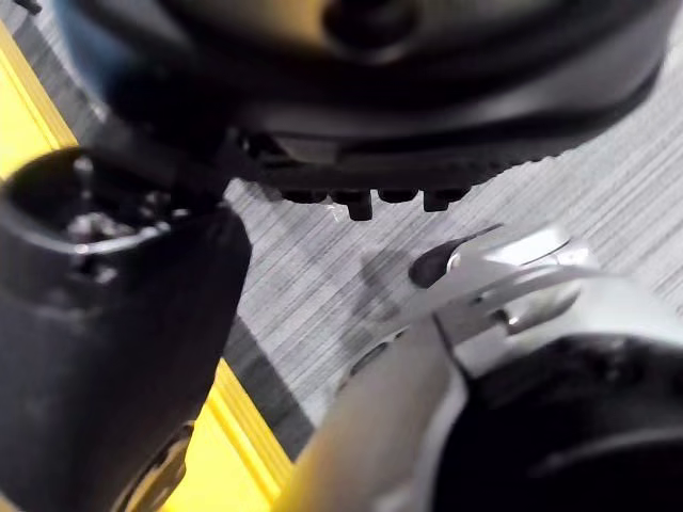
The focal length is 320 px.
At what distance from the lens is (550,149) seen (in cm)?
6.6

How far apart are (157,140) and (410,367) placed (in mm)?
112

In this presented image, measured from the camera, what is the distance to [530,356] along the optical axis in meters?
0.107

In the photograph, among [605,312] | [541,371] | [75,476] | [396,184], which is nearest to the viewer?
[75,476]

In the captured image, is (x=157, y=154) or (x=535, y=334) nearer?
(x=157, y=154)

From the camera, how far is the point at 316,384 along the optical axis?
0.655 m

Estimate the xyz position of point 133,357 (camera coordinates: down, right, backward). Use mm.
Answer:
(14, -30, -46)

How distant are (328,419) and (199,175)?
0.380ft

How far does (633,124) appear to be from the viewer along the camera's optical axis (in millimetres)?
564

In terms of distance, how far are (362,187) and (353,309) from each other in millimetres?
591

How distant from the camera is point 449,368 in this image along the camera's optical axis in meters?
0.116

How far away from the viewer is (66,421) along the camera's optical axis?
4.1cm

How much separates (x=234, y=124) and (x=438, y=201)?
7.3cm

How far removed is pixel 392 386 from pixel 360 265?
1.744 feet

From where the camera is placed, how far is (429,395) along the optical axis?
11.0 cm

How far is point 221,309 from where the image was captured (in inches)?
2.46

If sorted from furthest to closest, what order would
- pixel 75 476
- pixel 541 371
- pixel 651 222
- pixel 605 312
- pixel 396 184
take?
pixel 651 222
pixel 605 312
pixel 541 371
pixel 396 184
pixel 75 476

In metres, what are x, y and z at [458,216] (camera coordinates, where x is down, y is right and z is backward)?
(-0.089, 0.211, -0.618)

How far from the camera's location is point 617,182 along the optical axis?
57.0cm

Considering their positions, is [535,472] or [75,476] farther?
[535,472]

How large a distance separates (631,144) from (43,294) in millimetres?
783

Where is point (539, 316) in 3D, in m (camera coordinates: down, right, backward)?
(0.021, 0.076, -0.129)

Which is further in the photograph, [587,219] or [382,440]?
[587,219]
